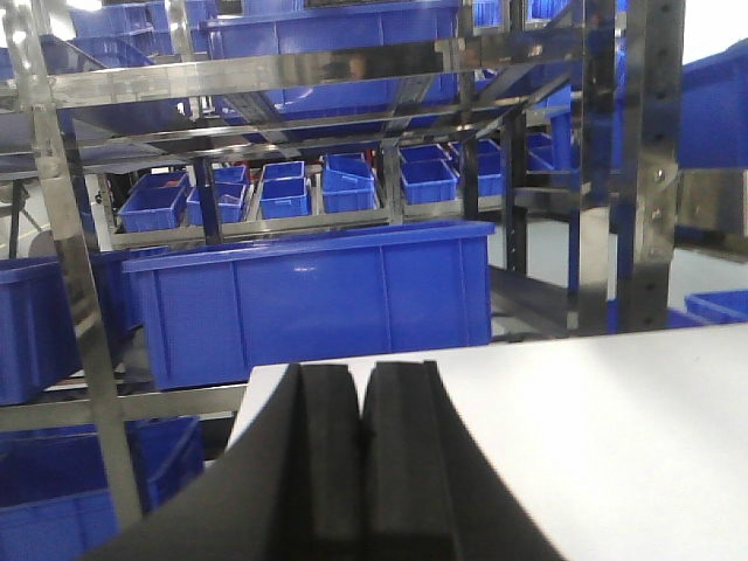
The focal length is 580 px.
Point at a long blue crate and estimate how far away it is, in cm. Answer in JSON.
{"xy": [317, 299], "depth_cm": 73.3}
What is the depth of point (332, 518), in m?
0.08
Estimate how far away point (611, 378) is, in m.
0.58
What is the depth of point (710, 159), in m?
0.81
